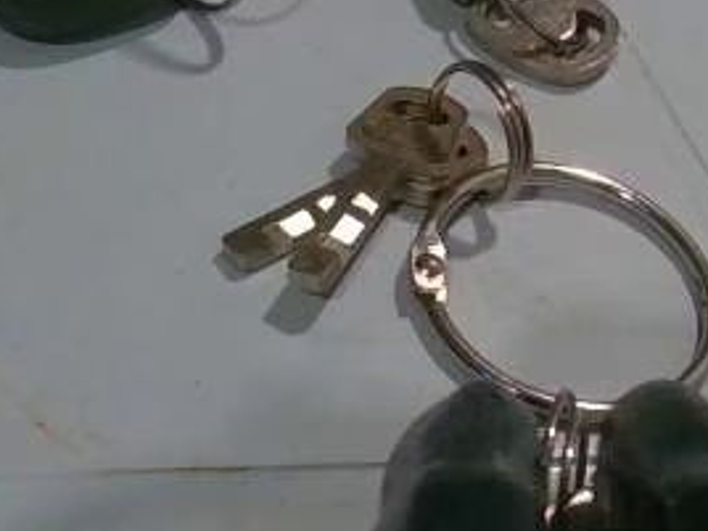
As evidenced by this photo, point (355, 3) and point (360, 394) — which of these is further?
point (355, 3)

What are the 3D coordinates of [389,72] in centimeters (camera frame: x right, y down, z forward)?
(0.6, -2.8, 16.0)

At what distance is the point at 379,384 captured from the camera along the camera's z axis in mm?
123

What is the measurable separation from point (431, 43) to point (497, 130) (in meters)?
0.020

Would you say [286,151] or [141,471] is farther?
[286,151]

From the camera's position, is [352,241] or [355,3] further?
[355,3]

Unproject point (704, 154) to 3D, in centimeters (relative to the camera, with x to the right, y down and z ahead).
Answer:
(5.2, -1.7, 15.7)

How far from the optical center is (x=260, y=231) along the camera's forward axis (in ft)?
0.447

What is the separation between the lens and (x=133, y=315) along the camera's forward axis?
127 mm

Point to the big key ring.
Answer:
(566, 281)

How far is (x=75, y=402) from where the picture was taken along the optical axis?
4.68 inches

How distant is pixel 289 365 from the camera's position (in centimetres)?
12.4

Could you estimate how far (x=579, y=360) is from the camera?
128 mm

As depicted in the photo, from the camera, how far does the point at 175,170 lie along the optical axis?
5.65 inches

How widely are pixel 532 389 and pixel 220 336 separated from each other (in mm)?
36

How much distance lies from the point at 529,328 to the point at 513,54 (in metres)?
0.053

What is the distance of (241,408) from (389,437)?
0.016 m

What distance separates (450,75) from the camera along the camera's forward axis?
0.154 metres
